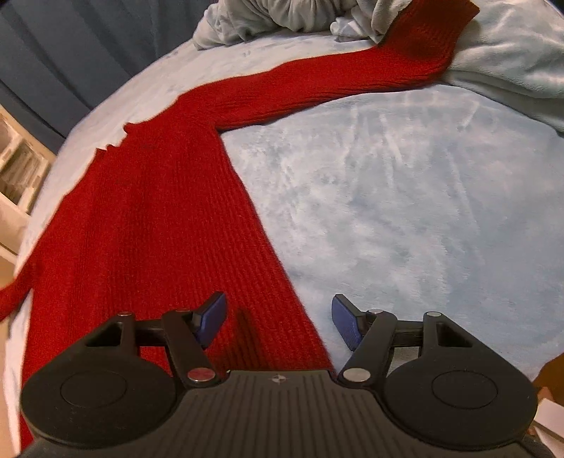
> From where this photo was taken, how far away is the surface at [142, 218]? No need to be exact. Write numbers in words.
Two hundred sixty-one millimetres
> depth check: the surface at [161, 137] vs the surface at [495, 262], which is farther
The surface at [161, 137]
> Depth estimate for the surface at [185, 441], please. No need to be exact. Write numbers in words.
Thirty-six millimetres
